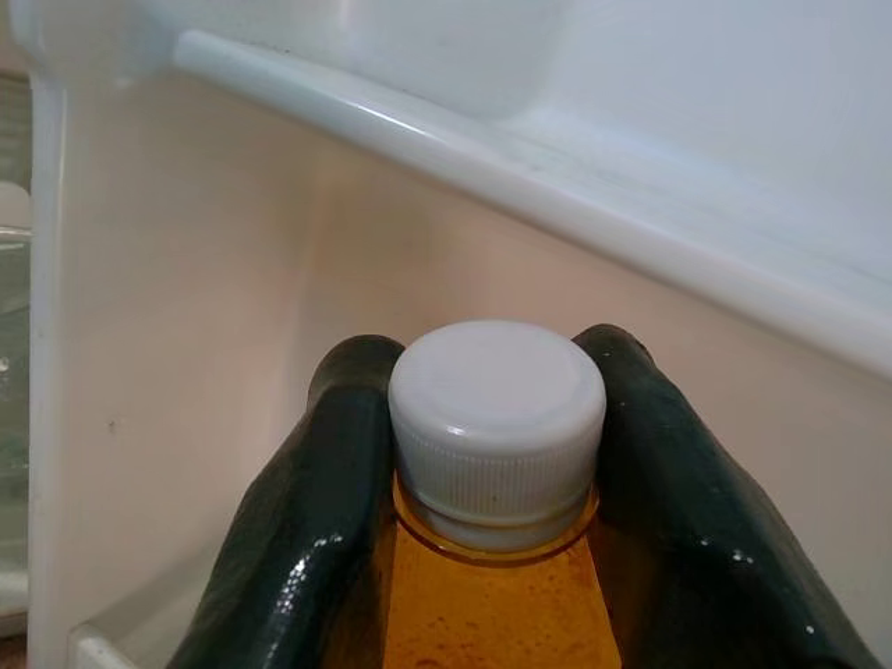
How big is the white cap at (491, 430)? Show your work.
Actual size: about 3.0 cm
Opposite edges: (472, 546), (510, 322)
Size in pixels = sqrt((510 - 472)^2 + (546 - 322)^2) = 227 px
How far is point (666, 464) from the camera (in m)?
0.061
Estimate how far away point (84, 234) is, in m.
0.142
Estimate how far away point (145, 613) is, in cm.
22.2
